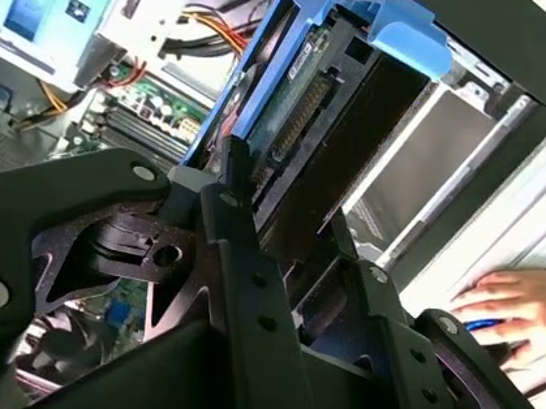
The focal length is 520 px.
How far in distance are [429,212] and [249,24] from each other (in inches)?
8.43

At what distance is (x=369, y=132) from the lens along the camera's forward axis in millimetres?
129

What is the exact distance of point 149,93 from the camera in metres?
0.43

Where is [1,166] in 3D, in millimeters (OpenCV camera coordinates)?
(-203, -29, 374)

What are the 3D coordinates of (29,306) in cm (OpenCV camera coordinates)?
(-3.3, 1.4, 6.7)

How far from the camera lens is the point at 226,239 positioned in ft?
0.34

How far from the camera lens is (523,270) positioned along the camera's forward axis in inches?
22.24

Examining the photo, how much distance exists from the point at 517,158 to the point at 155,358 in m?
0.30

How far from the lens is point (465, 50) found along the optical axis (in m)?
0.29

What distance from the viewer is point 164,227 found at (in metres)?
0.11

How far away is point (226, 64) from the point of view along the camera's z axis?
44.1 cm

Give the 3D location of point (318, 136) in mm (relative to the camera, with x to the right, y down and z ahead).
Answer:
(11, -17, 132)

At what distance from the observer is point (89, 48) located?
0.28m

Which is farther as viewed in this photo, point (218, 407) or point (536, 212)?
point (536, 212)

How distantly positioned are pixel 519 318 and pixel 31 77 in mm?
522

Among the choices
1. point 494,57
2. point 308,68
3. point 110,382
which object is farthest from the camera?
point 494,57

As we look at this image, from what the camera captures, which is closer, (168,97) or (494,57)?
(494,57)

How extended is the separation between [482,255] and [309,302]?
0.47 meters

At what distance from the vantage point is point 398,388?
8.6 centimetres

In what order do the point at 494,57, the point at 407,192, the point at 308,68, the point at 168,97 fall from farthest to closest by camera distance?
the point at 168,97 > the point at 407,192 > the point at 494,57 > the point at 308,68

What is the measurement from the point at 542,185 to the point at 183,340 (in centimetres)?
53.2

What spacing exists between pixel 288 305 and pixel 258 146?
2.87 inches

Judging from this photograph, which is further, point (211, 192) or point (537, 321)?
point (537, 321)
